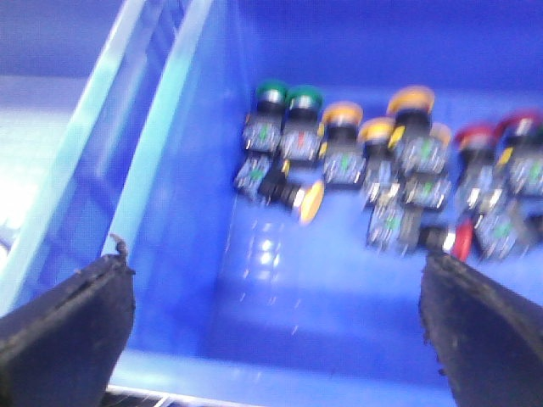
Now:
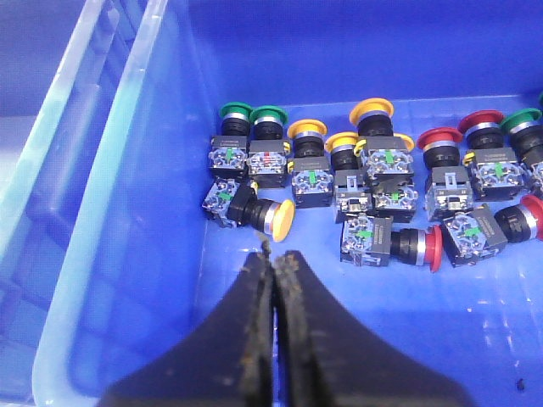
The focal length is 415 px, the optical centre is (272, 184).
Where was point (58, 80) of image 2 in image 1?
[109, 49]
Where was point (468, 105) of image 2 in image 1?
[510, 100]
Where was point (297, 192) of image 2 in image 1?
[328, 176]
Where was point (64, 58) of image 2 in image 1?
[115, 27]
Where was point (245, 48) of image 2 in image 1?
[288, 27]
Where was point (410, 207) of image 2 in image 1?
[441, 199]
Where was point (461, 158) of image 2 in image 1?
[498, 154]
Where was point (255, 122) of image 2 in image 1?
[291, 103]
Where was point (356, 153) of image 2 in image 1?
[392, 144]
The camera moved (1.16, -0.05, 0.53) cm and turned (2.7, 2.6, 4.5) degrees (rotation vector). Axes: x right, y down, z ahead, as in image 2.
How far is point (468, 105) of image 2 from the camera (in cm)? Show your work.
Match in image 1: (510, 100)
Lens distortion: small
With the camera's turn undone = (510, 100) rotated by (-2.7, -2.6, -4.5) degrees = (477, 105)
Shift in x = 477 - 468 = 9 px, too small to triangulate
Depth by eye ~ 42.1 cm
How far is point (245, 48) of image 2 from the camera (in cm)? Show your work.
Match in image 1: (288, 27)
Lens distortion: small
With the camera's turn undone = (288, 27) rotated by (-2.7, -2.6, -4.5) degrees = (258, 49)
Shift in x = 258 - 245 = 13 px
Pixels from centre = 258 - 272 = -14 px
Depth = (focal length * move right - pixels from centre * move ahead) / shift = (415 * 1.16 - (-14) * 0.53) / 13 = (481.4 - (-7.42)) / 13 = 488.82 / 13 = 37.6 cm
